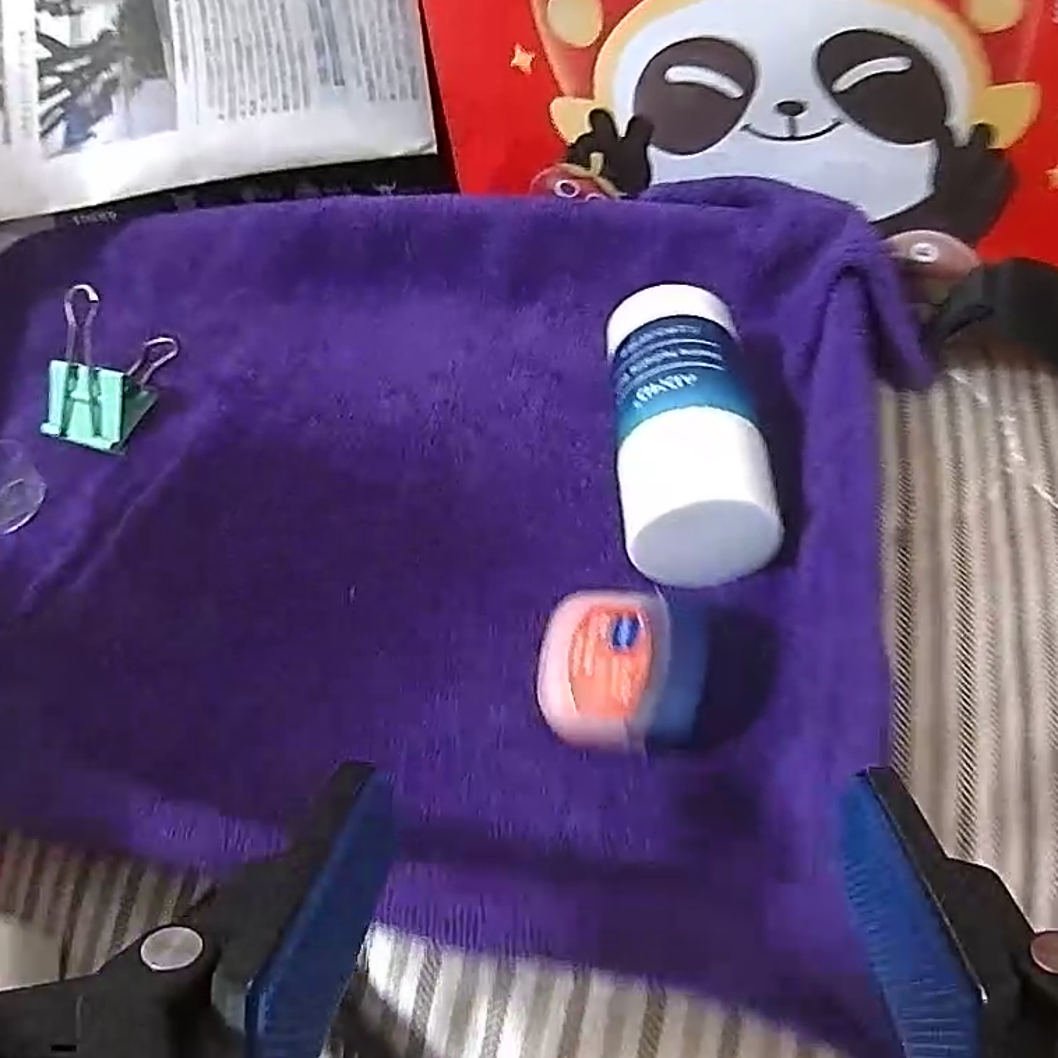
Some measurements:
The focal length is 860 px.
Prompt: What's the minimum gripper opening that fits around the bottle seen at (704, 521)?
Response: 1.3 inches

